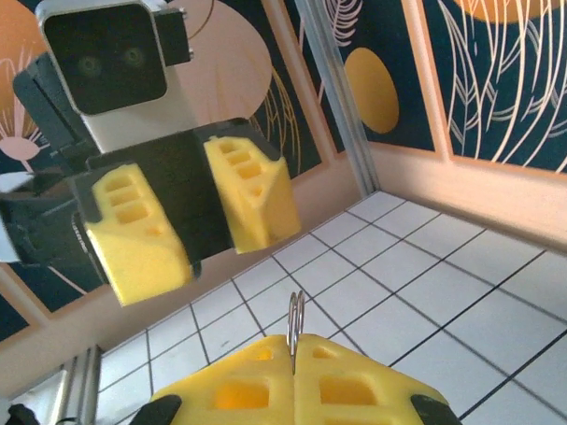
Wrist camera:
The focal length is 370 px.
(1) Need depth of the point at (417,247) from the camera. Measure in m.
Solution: 0.640
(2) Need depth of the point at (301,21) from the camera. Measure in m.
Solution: 0.767
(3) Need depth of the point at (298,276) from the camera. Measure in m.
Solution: 0.707
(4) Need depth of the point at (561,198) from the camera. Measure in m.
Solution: 0.489
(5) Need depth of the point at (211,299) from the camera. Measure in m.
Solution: 0.756
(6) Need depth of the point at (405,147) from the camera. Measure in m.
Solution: 0.743
